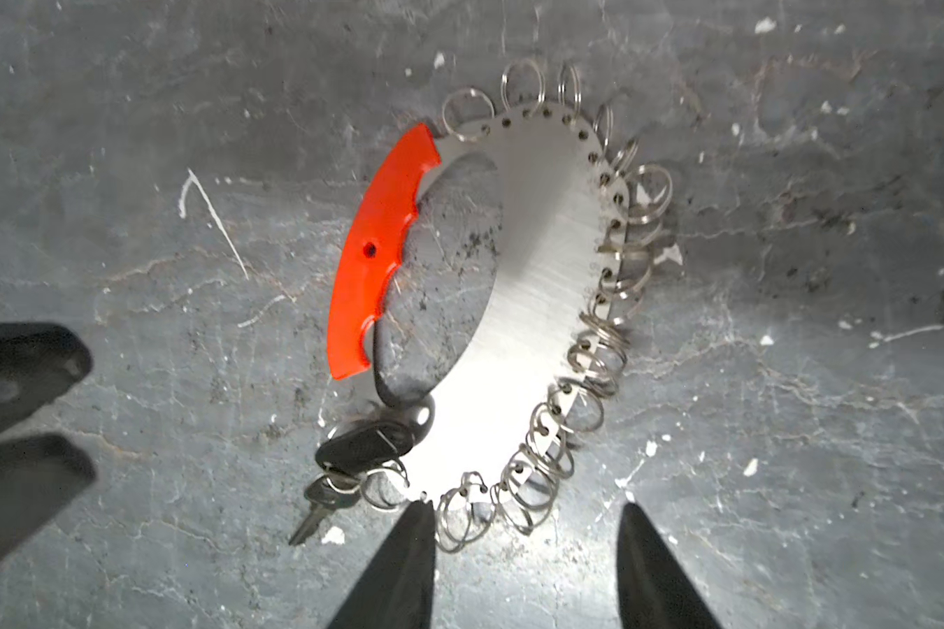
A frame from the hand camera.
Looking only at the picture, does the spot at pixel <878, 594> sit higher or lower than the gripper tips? lower
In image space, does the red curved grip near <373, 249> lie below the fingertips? no
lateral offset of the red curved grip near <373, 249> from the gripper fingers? 2.9 in to the left
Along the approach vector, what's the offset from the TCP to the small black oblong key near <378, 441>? 3.5 in
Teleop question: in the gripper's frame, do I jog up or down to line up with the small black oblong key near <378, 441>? down
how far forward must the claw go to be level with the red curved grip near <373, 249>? 5.4 in
